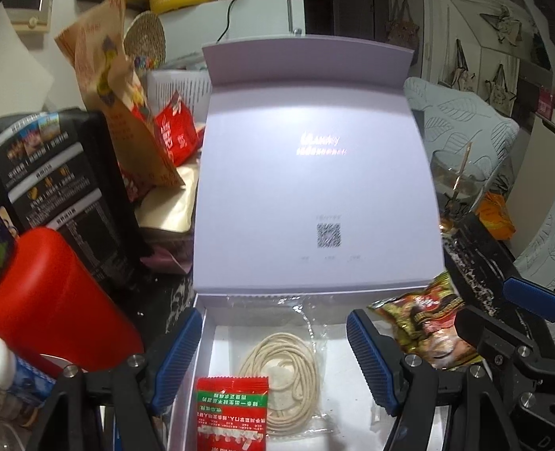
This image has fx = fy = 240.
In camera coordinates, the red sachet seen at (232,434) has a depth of 12 cm.
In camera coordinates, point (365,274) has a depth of 18 cm.
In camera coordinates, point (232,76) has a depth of 23 cm.
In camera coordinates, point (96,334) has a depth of 13 cm.
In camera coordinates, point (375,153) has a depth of 21 cm.
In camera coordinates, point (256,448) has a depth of 11 cm.
